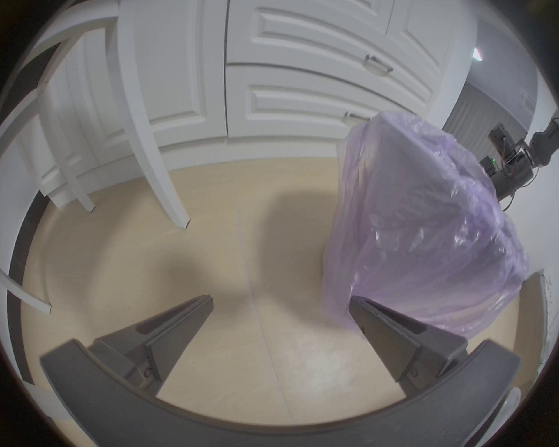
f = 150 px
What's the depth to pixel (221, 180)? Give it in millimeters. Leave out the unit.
378

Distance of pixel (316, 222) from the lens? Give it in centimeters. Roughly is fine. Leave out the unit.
34

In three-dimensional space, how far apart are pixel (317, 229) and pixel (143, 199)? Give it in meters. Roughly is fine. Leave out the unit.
0.45

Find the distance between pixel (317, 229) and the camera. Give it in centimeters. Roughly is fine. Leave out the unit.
32

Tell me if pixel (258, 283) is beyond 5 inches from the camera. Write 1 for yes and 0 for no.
1

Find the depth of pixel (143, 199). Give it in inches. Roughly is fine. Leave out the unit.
12

